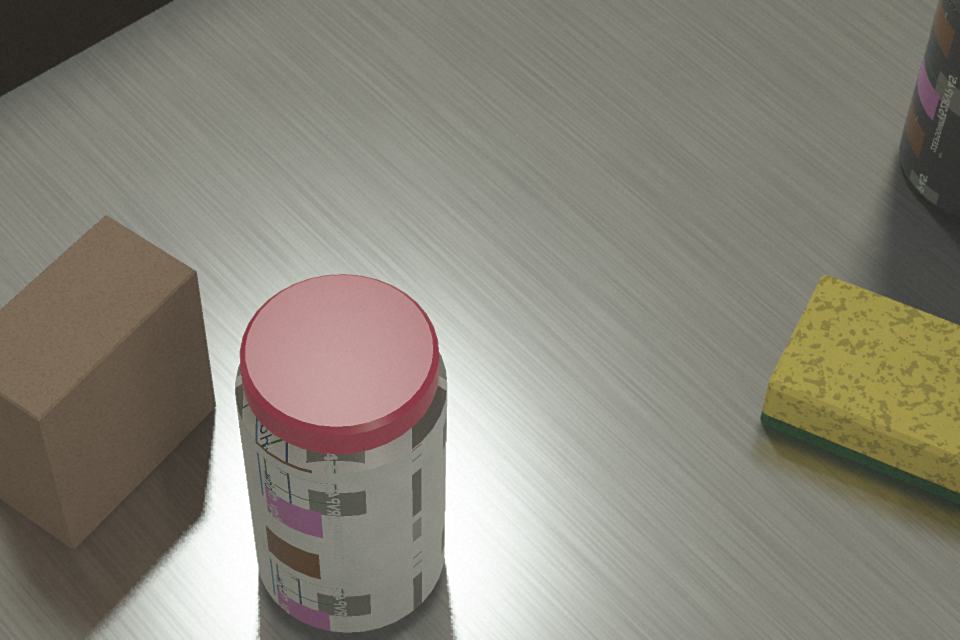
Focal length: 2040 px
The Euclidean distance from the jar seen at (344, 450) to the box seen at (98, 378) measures 12 centimetres.
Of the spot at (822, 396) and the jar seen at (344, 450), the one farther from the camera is the spot at (822, 396).
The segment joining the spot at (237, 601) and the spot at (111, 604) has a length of 5 centimetres.
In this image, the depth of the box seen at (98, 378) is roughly 72 centimetres.
